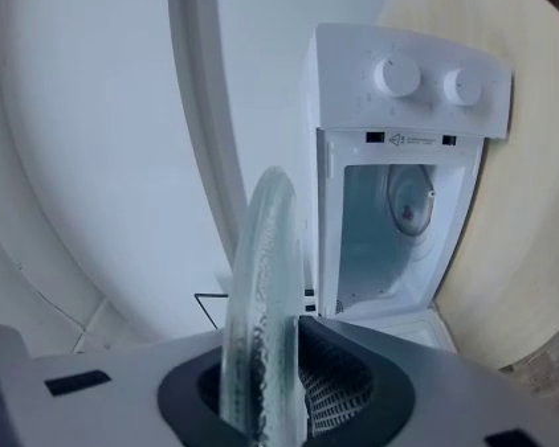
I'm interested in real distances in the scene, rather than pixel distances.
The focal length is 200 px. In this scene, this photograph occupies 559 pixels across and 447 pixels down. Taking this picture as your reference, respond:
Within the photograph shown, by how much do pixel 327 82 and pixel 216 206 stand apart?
99.6 centimetres

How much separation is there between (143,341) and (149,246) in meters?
1.949

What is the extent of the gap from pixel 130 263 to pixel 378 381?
1.722 meters

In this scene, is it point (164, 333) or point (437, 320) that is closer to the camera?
point (437, 320)

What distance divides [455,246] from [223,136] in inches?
38.70

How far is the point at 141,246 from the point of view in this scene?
3.922 feet

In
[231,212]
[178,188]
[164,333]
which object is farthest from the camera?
[164,333]

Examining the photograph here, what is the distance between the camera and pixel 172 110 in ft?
2.403

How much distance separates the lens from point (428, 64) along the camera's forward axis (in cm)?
12.8

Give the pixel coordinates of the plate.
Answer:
(266, 325)

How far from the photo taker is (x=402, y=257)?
416 millimetres

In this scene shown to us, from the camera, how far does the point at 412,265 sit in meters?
0.369

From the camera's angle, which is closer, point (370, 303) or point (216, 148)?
point (370, 303)

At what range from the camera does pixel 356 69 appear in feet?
0.464

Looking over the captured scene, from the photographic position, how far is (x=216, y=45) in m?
0.677

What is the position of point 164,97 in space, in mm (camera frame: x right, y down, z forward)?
(-484, -521, 700)

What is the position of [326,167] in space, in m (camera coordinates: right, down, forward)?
(0.054, -0.065, 0.221)

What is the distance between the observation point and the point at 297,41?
653mm
